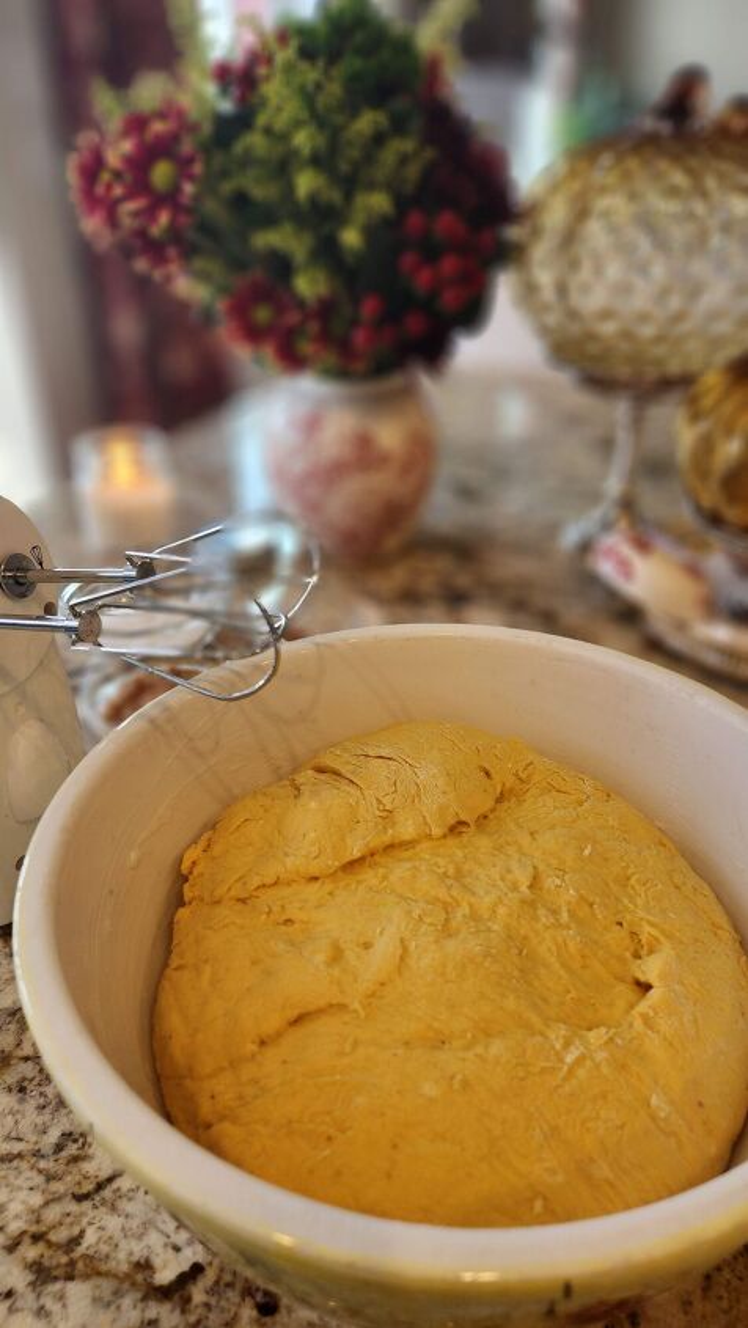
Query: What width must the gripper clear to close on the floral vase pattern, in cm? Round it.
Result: approximately 12 cm
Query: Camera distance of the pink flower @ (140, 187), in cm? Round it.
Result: approximately 75 cm
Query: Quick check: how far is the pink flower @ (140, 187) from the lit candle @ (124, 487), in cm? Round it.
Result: approximately 26 cm
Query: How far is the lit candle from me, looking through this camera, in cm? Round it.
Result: approximately 96 cm
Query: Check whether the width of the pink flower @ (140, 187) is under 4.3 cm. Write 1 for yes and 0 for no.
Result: 0
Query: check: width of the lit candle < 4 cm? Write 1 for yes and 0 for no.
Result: 0
